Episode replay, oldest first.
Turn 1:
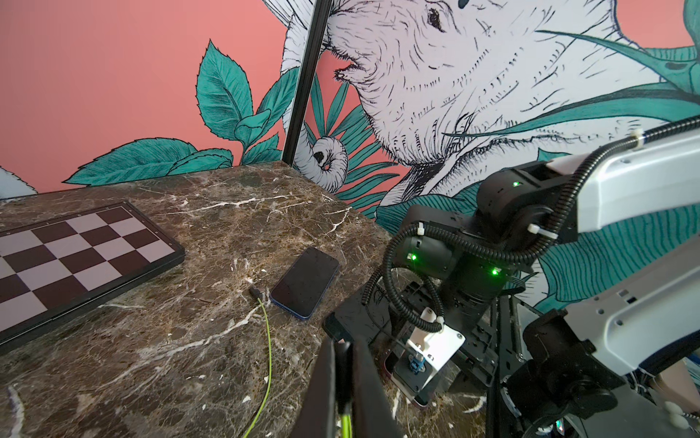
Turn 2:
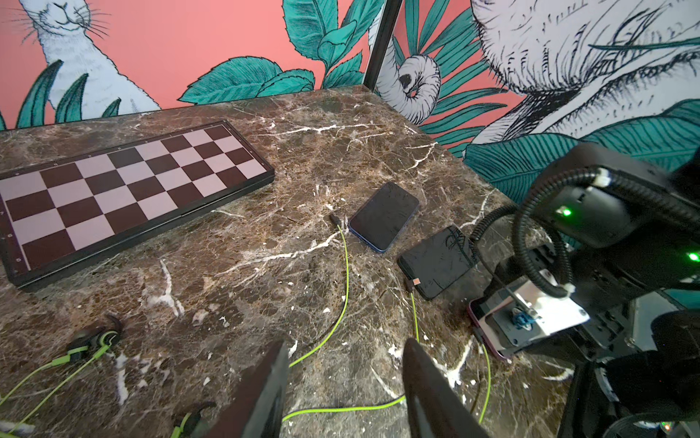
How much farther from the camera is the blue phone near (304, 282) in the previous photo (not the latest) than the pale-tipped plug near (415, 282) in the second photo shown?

7.8 cm

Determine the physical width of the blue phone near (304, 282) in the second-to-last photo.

around 7.3 cm

